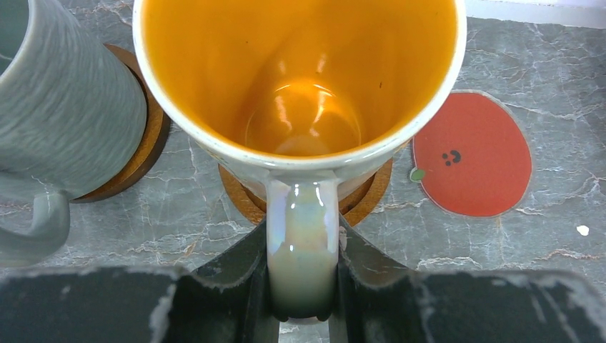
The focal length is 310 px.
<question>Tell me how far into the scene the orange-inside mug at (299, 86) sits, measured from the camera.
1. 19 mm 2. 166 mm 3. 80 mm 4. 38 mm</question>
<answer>2</answer>
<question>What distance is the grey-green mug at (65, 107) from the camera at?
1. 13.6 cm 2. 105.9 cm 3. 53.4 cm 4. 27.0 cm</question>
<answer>1</answer>
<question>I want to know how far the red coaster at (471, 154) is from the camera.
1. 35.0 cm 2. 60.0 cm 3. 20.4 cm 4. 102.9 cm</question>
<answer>3</answer>
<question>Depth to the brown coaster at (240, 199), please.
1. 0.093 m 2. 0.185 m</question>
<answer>2</answer>
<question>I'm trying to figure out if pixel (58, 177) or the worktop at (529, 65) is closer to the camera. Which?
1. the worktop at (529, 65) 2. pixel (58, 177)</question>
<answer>2</answer>
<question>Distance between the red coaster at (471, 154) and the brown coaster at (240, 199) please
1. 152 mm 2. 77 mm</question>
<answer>1</answer>
